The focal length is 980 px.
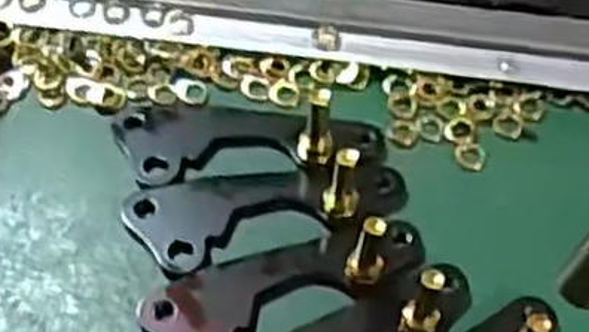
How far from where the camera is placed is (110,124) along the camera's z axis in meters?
0.41

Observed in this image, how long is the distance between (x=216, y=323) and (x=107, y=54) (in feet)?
0.47

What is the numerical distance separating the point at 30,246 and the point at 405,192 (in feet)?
0.50

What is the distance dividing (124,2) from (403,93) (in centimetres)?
13.2

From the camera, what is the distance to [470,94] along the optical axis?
0.43 meters

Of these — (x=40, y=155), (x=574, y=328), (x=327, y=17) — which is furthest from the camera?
(x=327, y=17)

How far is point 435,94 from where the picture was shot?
1.416 feet

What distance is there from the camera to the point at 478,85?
1.429ft

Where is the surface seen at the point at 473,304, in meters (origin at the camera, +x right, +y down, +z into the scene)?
(0.068, 0.053, 0.374)

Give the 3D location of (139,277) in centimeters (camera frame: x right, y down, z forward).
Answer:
(-6.0, 4.3, 37.5)

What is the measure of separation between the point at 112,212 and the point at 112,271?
2.6cm

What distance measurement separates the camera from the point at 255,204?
1.290 ft

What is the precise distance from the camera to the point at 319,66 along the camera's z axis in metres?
0.44

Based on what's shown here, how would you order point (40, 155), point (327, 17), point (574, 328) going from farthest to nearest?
point (327, 17) → point (40, 155) → point (574, 328)

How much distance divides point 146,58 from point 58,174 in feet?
0.23

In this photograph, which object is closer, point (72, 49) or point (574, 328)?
point (574, 328)

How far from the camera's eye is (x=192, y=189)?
1.303ft

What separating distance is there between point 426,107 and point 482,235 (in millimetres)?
64

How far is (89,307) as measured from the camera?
367 mm

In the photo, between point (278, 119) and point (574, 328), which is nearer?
point (574, 328)

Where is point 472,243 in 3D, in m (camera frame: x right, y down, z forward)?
(0.071, 0.031, 0.395)

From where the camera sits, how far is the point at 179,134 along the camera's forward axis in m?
0.41

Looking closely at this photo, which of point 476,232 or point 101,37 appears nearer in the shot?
point 476,232
